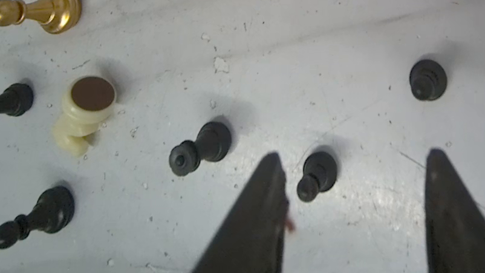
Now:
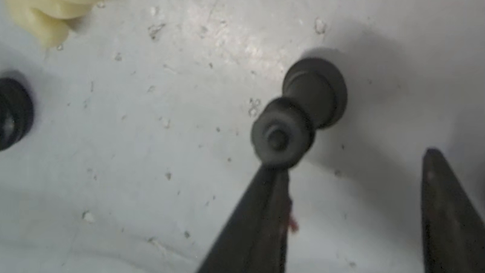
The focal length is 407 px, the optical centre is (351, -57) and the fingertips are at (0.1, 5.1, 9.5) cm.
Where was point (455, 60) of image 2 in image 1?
[277, 102]
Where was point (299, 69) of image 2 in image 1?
[203, 130]
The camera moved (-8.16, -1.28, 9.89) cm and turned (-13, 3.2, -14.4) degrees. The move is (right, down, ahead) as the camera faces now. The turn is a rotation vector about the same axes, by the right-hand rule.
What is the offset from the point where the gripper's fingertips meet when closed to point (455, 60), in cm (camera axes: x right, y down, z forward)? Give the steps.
In image 1: (277, 102)
Lens distortion: small
With the camera's turn undone = (277, 102) rotated by (13, -3.2, 14.4) degrees = (233, -20)
Parallax in x = 233 - 455 = -222 px
Pixels from centre = 233 - 351 = -118 px
Depth = (focal length × move right - pixels from centre × move ahead) / parallax = (407 × (-8.16) - (-118) × 9.89) / (-222) = (-3321.12 - (-1167.02)) / (-222) = -2154.1 / (-222) = 9.7 cm
Right of the camera ≈ 2.5 cm
Down from the camera ≈ 2.6 cm
From the fingertips = (right, down, depth) - fingertips = (2.5, 2.6, 9.7) - (0.1, 5.1, 9.5) = (2.4, -2.5, 0.2) cm
Between the fingers? no
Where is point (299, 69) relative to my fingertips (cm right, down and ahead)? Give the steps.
In image 1: (203, 130)
Lens distortion: small
With the camera's turn undone = (203, 130) rotated by (13, -3.2, 14.4) degrees = (158, -11)
Parallax in x = 158 - 299 = -141 px
Pixels from centre = 158 - 351 = -193 px
Depth = (focal length × move right - pixels from centre × move ahead) / parallax = (407 × (-8.16) - (-193) × 9.89) / (-141) = (-3321.12 - (-1908.77)) / (-141) = -1412.35 / (-141) = 10.0 cm
Right of the camera ≈ -1.3 cm
Down from the camera ≈ 2.9 cm
From the fingertips = (right, down, depth) - fingertips = (-1.3, 2.9, 10.0) - (0.1, 5.1, 9.5) = (-1.4, -2.2, 0.5) cm
Between the fingers? maybe
